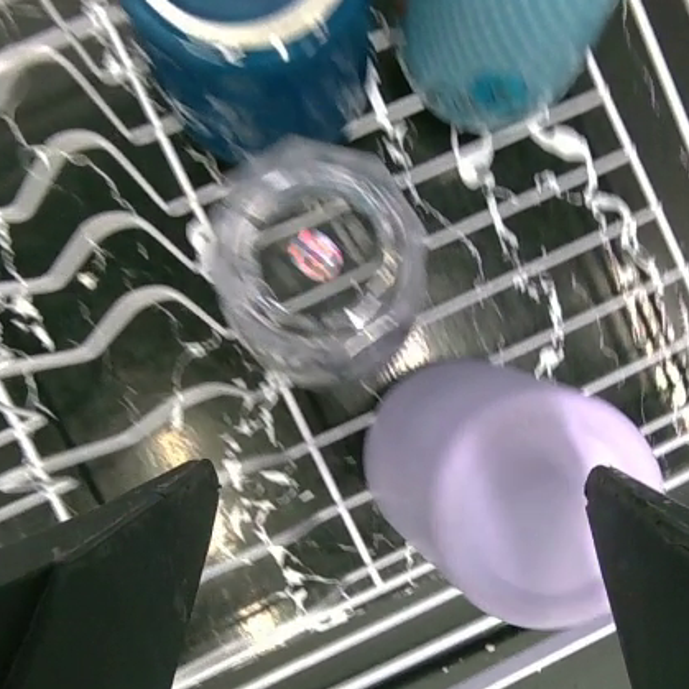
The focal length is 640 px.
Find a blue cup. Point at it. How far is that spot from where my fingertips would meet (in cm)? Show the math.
Where the fingertips would meet: pixel (403, 484), depth ≈ 14.9 cm
Blue cup: pixel (254, 73), depth ≈ 19.8 cm
Forward = object depth − fingertip depth = 19.8 − 14.9 = 4.9 cm
Right of the fingertips ≈ -4.7 cm
Down from the fingertips ≈ -12.1 cm
Total distance = √(forward² + right² + down²) = √(4.9² + (-4.7)² + (-12.1)²) = 13.9 cm
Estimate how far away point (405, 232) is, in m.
0.196
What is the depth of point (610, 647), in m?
0.327
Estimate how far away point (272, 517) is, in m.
0.306
